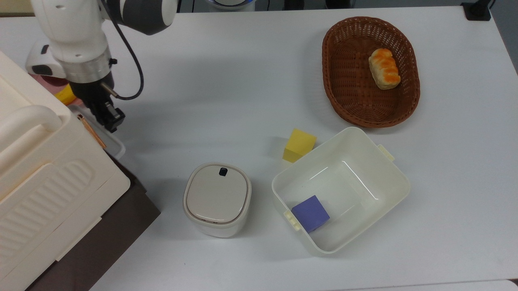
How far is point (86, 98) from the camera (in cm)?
63.9
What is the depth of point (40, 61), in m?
0.574
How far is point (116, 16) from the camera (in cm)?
57.0
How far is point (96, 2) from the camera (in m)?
0.524
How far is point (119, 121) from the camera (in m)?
0.693
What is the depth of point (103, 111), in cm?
68.4
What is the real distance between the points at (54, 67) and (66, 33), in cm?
8.8
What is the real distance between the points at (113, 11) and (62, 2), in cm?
9.4
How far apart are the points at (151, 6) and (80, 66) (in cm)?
14.7
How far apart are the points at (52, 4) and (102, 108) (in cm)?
23.3
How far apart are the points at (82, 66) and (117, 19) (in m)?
0.093
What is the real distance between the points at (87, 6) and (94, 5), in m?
0.018
